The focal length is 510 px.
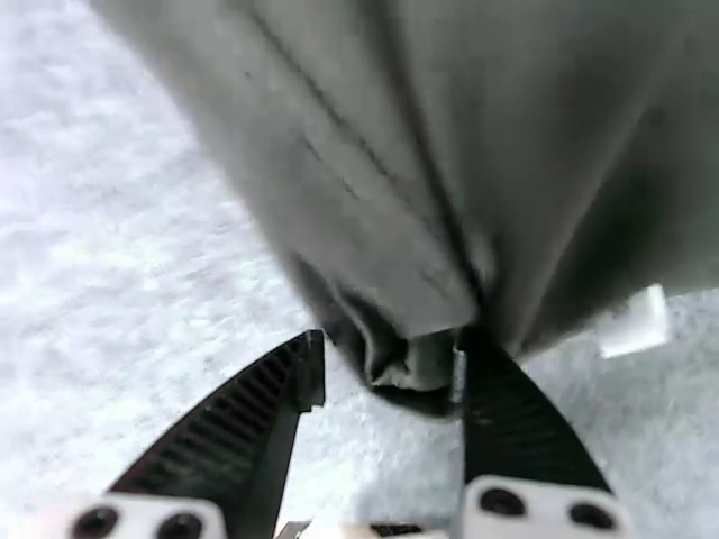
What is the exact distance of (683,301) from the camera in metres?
0.14

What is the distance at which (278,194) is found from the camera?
0.401 ft

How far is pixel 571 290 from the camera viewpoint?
138 millimetres

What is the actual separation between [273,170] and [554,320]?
0.09 meters

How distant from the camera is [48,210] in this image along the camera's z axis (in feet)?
0.40

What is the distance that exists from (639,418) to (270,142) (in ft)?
0.48

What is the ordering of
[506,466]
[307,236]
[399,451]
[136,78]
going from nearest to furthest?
[506,466] → [136,78] → [307,236] → [399,451]

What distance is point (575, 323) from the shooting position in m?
0.14

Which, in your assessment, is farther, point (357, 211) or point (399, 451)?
point (399, 451)

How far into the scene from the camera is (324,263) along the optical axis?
13.1cm

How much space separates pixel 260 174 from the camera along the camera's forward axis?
119mm

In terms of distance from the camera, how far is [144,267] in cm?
13.2

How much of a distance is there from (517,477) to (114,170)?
103 millimetres

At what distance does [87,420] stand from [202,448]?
95 mm

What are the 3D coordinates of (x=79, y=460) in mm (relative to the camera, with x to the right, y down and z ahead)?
(-90, 67, 173)

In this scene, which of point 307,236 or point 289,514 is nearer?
point 307,236

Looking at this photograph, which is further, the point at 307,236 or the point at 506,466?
the point at 307,236

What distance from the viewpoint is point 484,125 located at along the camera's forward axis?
0.12m

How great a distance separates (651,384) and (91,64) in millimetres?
176

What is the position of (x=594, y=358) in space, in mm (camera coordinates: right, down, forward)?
(73, 28, 152)

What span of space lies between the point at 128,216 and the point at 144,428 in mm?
77

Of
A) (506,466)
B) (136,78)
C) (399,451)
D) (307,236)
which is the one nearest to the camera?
(506,466)

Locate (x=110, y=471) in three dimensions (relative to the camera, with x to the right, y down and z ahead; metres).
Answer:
(-0.081, 0.071, 0.176)
